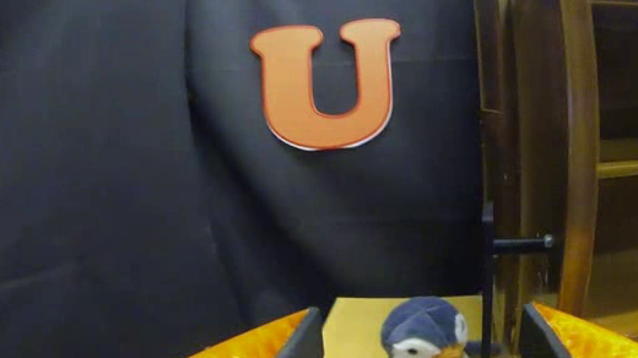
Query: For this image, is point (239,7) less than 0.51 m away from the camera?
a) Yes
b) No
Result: b
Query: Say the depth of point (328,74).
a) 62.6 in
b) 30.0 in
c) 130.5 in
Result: b
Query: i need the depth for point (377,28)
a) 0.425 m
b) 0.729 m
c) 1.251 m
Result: b
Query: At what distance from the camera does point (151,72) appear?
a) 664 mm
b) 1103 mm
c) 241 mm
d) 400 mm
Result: a
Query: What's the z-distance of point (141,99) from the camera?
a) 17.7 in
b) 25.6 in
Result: b
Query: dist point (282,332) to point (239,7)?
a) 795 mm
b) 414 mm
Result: a
